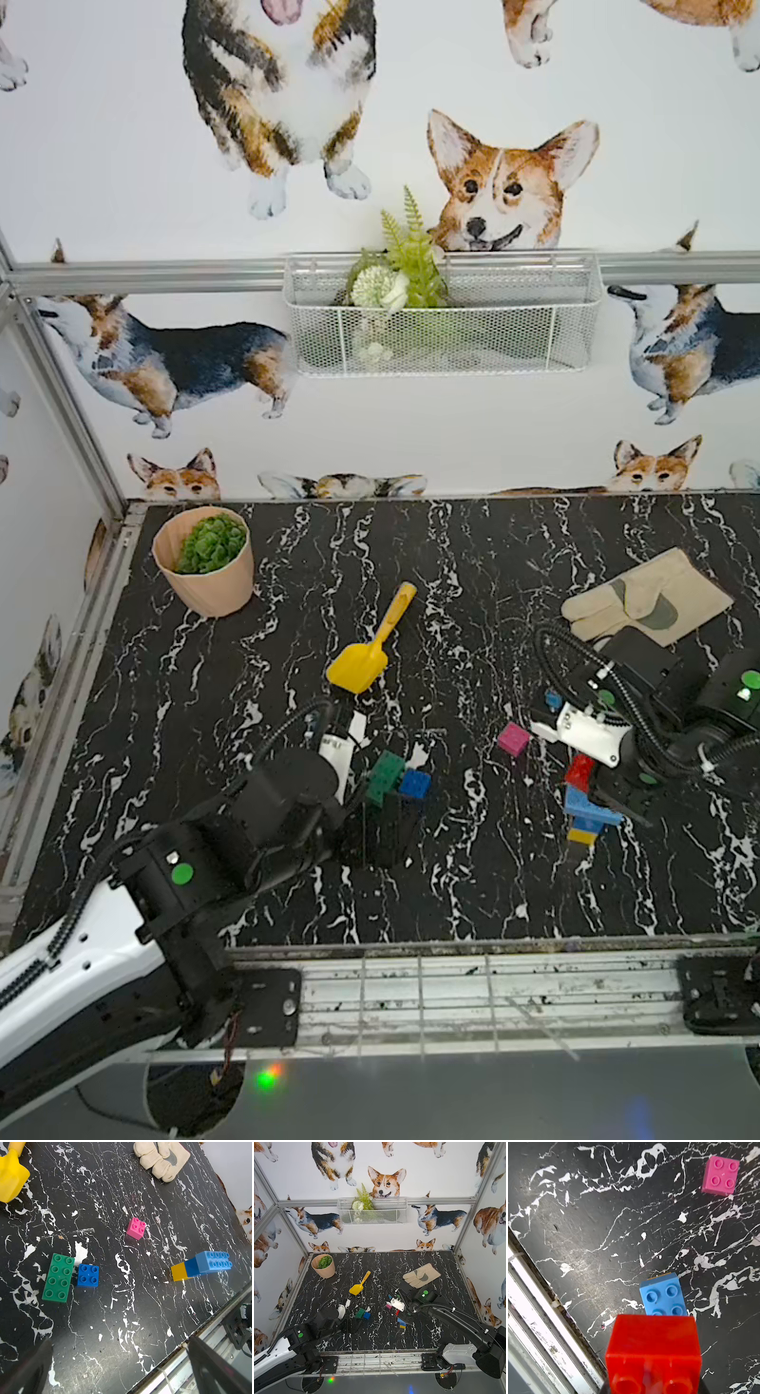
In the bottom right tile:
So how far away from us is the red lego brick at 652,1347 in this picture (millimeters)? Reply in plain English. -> Along the camera's viewing axis, the red lego brick at 652,1347 is 65 mm out.
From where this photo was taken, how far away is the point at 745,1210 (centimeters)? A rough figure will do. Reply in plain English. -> The depth of the point at 745,1210 is 23 cm.
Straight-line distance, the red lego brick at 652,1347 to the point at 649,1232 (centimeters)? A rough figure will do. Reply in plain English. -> In the real scene, the red lego brick at 652,1347 and the point at 649,1232 are separated by 19 cm, point to point.
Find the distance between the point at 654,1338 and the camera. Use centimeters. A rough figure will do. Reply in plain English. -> The distance from the camera to the point at 654,1338 is 7 cm.
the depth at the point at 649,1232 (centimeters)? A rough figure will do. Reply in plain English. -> The estimated depth of the point at 649,1232 from the camera is 24 cm.
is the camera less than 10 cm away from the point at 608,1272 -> No
